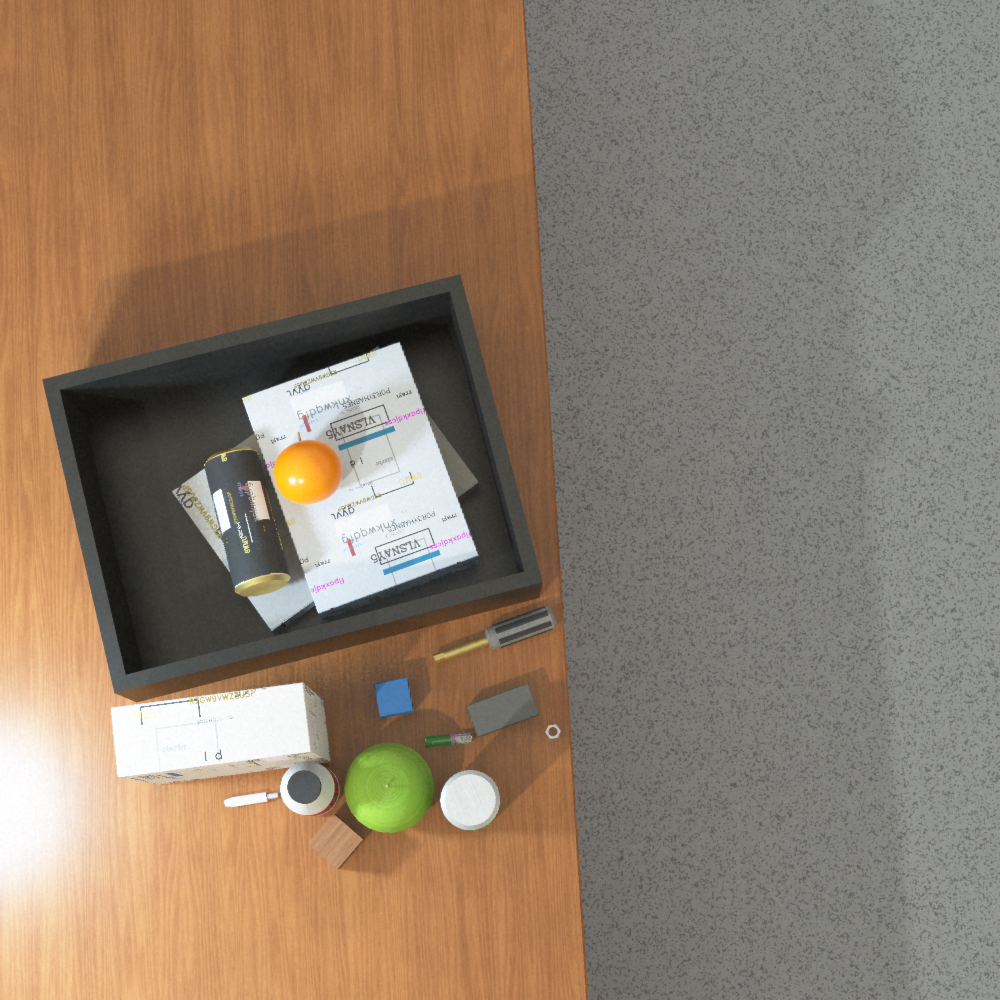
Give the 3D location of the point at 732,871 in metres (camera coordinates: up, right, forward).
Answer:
(-0.462, 0.289, 2.536)

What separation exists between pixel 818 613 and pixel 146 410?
98.3 centimetres

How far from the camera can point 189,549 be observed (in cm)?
197.9

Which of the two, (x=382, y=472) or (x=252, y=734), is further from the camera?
(x=382, y=472)

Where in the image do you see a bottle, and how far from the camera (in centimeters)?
(310,789), 183.3 centimeters

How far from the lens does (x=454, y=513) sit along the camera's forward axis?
1925 millimetres

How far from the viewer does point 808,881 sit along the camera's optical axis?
99.79 inches

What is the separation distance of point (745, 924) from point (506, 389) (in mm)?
870

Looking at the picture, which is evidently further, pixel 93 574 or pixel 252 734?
pixel 93 574

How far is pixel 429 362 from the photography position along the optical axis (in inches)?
79.20

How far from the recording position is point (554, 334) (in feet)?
8.70

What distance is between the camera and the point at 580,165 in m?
2.69

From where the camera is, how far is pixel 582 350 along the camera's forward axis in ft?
8.68

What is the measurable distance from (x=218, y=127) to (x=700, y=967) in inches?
46.65

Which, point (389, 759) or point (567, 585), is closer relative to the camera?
point (389, 759)

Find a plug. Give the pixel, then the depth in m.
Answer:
[250, 799], 1.933 m

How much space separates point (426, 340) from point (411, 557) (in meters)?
0.23

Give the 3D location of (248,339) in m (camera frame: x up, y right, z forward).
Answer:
(0.149, -0.234, 1.894)

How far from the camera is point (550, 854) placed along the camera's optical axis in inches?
76.19
